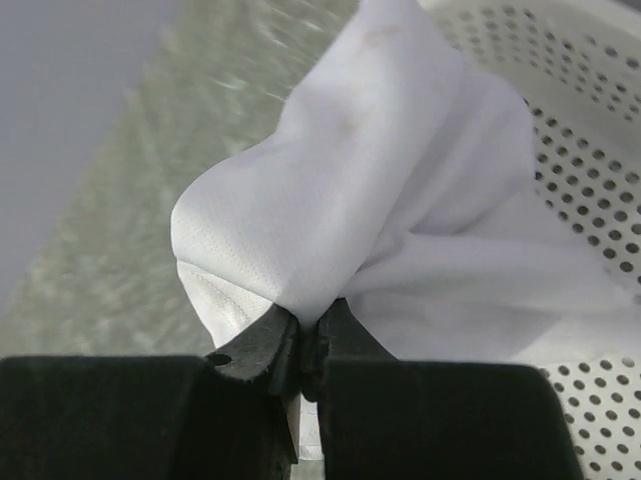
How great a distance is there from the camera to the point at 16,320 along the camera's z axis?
2.174 ft

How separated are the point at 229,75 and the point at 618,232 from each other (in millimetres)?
374

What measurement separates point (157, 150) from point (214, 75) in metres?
0.12

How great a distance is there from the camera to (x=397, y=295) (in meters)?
0.14

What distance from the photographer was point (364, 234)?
0.12m

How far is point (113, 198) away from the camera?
20.45 inches

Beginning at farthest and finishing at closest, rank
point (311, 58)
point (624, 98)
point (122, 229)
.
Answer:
point (122, 229) → point (311, 58) → point (624, 98)

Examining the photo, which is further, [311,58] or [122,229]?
[122,229]

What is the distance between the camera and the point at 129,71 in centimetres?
48.3

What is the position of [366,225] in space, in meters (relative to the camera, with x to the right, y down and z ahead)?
(0.012, -0.004, 0.123)

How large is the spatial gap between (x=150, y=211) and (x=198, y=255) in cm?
39.6

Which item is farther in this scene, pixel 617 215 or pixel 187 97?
pixel 187 97

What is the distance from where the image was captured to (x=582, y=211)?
0.26 metres

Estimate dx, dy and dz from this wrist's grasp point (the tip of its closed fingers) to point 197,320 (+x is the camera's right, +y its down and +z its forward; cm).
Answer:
(-14.2, 7.4, 29.3)

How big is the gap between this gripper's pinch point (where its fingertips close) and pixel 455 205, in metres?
0.06

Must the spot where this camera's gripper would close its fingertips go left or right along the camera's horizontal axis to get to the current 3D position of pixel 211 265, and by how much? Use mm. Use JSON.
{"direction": "left", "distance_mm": 33}

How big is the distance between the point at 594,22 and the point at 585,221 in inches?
4.72

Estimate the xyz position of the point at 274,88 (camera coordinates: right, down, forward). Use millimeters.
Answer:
(-53, -147, 386)

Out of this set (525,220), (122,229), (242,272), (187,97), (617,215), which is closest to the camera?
(242,272)

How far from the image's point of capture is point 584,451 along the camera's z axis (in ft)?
0.84

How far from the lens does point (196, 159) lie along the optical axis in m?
0.44

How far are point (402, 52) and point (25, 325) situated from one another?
0.76 m

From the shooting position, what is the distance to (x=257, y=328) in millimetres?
93

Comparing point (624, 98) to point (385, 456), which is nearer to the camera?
point (385, 456)

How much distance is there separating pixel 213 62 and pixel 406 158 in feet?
1.22

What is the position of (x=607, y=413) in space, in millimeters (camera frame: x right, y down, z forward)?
(179, 113, 251)

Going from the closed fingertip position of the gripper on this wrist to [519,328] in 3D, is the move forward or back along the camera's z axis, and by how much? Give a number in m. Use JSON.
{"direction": "forward", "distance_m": 0.024}
